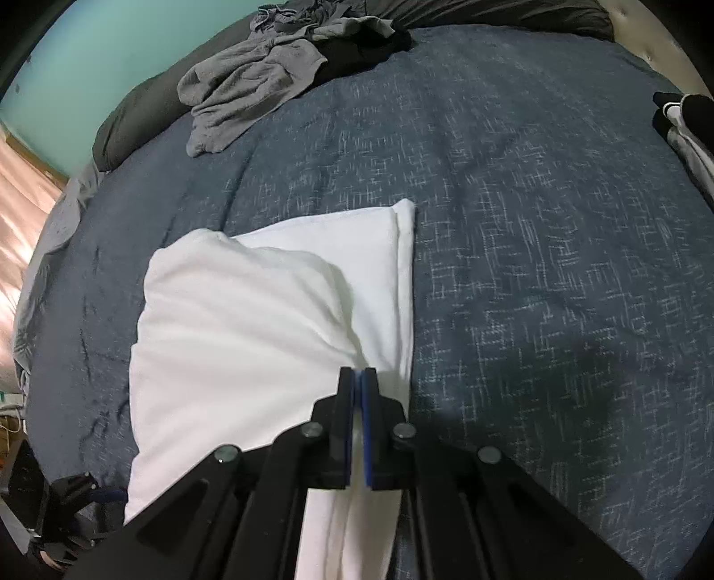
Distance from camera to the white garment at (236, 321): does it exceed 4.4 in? yep
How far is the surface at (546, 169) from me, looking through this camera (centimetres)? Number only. 16.0
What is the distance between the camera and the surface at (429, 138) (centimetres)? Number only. 20.6
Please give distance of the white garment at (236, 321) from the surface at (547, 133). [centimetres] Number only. 30.4
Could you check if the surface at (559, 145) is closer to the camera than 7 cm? nope
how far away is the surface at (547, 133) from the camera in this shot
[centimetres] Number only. 17.4
